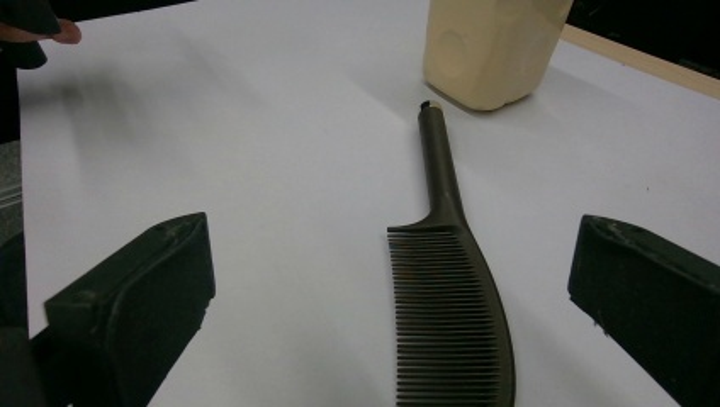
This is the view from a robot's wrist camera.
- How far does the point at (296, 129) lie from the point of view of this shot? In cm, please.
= 28.6
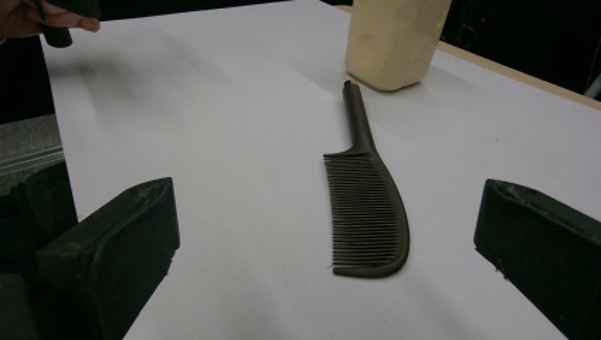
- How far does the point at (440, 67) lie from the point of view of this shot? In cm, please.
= 42.1
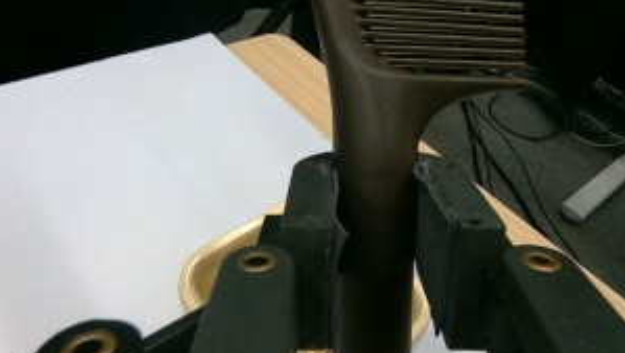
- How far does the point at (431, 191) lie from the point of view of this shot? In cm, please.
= 8.4
